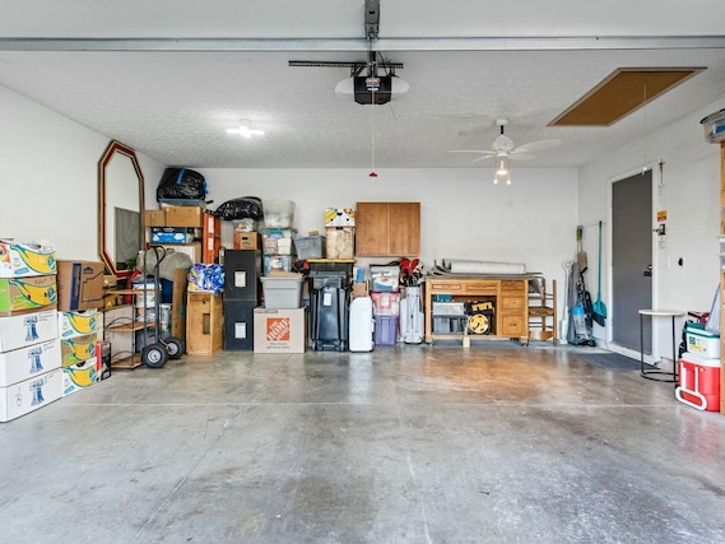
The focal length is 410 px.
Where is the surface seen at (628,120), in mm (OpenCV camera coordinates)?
(3032, -1724, 4557)

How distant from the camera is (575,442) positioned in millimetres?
2812

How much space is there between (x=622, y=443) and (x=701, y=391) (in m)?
1.25

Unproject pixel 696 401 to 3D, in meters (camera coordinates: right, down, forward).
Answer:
(2.90, 1.13, 3.46)

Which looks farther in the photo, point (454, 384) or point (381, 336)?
point (381, 336)

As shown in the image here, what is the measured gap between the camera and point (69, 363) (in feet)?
13.3

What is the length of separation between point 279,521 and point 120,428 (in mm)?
1865

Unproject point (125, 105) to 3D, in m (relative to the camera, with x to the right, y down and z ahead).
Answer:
(-2.42, -1.71, 4.23)

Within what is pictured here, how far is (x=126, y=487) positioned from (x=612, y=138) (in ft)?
20.2

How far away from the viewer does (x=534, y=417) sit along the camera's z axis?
3.30m

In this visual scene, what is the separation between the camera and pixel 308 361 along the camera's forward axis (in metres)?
5.37

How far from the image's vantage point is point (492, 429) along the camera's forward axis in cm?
304

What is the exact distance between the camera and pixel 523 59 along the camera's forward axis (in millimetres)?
3232

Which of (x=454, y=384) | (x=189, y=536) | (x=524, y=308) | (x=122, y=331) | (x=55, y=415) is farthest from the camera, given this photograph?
(x=524, y=308)

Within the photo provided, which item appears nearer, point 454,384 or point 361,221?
point 454,384

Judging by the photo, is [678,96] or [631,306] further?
[631,306]

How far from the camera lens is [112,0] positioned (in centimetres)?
253

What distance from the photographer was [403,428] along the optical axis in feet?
10.1

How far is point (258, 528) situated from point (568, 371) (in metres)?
4.09

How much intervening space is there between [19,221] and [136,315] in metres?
1.80

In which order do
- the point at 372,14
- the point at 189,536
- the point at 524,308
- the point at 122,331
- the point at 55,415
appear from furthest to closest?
the point at 524,308 → the point at 122,331 → the point at 55,415 → the point at 372,14 → the point at 189,536

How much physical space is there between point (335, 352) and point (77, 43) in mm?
4411

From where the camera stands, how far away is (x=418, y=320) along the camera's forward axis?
6.40 meters
